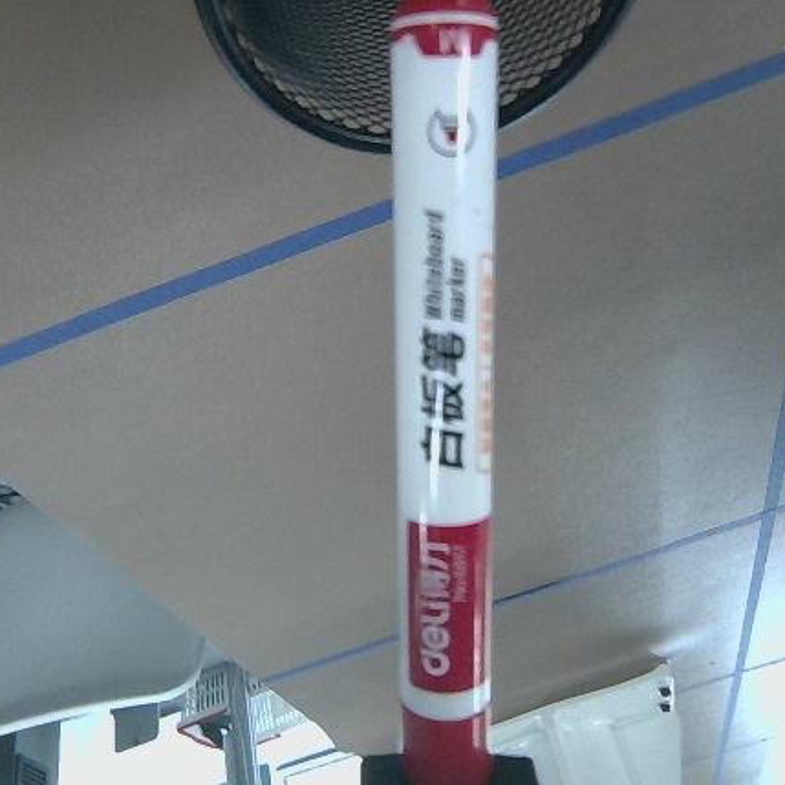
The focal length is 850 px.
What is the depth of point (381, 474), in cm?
48.9
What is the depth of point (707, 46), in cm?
31.5
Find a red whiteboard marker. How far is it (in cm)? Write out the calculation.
Pixel: (445, 365)
Endpoints: (396, 378), (493, 378)
Size in the image = 493 − 396 = 97 px
True size ≈ 1.4 cm
Depth = focal length × true size / size in the image = 850 × 1.4 / 97 = 12.3 cm
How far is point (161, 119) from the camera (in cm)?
29.3
